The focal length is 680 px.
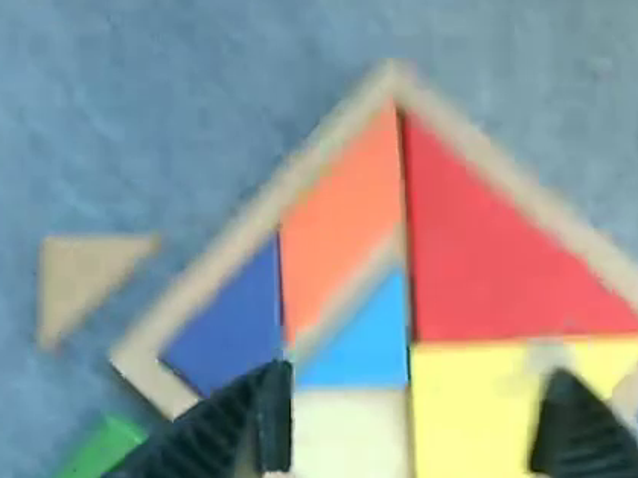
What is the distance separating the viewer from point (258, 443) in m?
0.111

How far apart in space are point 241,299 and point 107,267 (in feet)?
0.128

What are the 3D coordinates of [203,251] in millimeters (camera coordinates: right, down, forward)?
(-34, 4, 204)

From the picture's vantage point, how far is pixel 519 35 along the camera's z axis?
0.206 m

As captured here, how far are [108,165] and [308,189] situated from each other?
0.061 meters

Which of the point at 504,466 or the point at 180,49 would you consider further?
the point at 180,49

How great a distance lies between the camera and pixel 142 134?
0.680 feet

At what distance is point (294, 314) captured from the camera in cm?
19.2

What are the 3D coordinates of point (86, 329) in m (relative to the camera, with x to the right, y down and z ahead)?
(-0.068, 0.027, 0.203)

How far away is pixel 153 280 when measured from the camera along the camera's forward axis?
0.668 ft

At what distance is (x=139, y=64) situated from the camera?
209 millimetres

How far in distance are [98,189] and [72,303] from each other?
35 millimetres

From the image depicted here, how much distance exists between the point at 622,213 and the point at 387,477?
0.338ft

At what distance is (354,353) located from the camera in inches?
7.48

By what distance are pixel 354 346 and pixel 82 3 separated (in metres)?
0.131

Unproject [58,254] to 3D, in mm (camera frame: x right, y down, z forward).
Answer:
(-73, 5, 196)

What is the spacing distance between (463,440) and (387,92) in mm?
100

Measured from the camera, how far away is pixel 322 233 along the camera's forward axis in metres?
0.193

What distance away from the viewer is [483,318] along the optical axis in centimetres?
19.0
